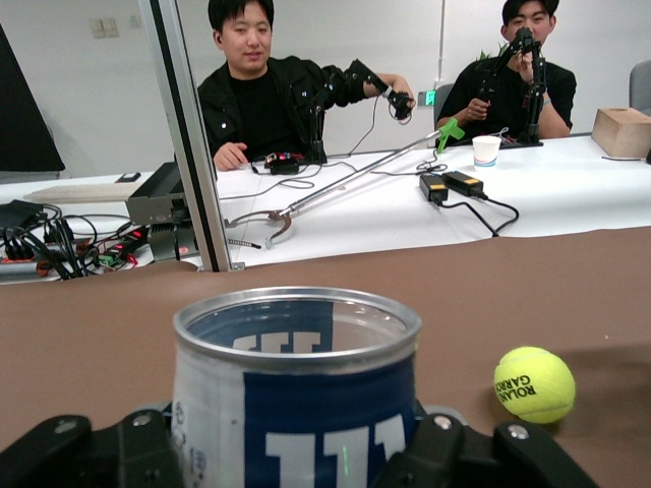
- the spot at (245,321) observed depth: 14.7 centimeters
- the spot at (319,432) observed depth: 8.6 centimeters
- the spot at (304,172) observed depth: 116.3 centimeters
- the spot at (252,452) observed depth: 8.6 centimeters
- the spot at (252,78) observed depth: 142.1 centimeters
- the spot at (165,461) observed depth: 8.8 centimeters
